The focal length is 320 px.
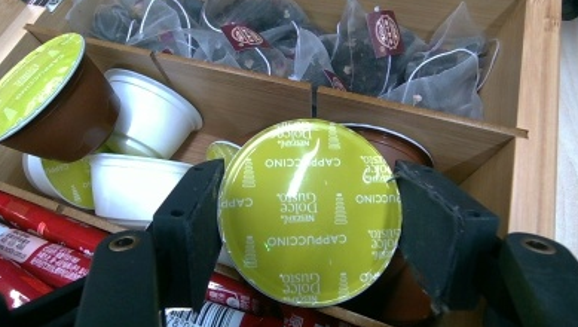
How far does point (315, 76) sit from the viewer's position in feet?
0.449

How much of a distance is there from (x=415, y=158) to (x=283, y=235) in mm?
74

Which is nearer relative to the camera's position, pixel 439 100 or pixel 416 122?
pixel 416 122

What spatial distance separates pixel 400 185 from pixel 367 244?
0.021m

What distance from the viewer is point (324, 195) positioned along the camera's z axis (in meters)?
0.080

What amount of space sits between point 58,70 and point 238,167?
80mm

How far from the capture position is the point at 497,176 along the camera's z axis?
11.0 cm

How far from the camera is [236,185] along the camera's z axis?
80 mm

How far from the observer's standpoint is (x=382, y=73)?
152 millimetres

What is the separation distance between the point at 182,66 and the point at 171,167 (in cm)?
4.3

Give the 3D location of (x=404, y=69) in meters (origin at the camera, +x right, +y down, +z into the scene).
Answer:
(0.055, -0.045, 0.155)

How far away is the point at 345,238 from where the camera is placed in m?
0.079

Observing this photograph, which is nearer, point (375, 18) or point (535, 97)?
point (535, 97)

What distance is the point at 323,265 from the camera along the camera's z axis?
0.077 metres

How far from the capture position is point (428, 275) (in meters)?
0.078

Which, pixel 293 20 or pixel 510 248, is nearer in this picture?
pixel 510 248

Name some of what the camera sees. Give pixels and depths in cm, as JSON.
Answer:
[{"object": "brown coffee capsule", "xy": [309, 213], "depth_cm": 7.9}]

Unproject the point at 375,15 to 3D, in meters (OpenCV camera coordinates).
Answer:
(0.040, -0.068, 0.150)
